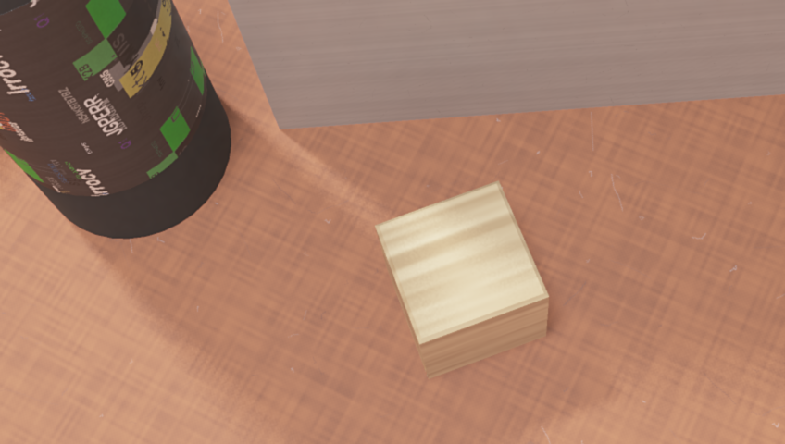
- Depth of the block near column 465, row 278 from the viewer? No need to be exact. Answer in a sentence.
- Seen from the camera, the block near column 465, row 278 lies at a depth of 38 centimetres.
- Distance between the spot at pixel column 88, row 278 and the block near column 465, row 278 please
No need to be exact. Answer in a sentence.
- The distance of the spot at pixel column 88, row 278 from the block near column 465, row 278 is about 15 centimetres.
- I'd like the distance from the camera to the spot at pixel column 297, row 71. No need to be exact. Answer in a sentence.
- From the lens, the spot at pixel column 297, row 71 is about 42 centimetres away.
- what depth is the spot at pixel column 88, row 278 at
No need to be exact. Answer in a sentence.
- Measured from the camera, the spot at pixel column 88, row 278 is 44 centimetres away.
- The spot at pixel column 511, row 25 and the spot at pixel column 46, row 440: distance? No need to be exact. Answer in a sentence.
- The distance from the spot at pixel column 511, row 25 to the spot at pixel column 46, row 440 is 22 centimetres.
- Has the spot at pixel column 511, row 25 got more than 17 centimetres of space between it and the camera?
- yep
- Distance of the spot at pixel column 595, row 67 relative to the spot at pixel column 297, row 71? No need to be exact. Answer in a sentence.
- Going straight from the spot at pixel column 297, row 71 to the spot at pixel column 595, row 67 covers 11 centimetres.
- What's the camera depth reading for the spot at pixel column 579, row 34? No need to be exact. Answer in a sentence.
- In camera coordinates, the spot at pixel column 579, row 34 has a depth of 40 centimetres.
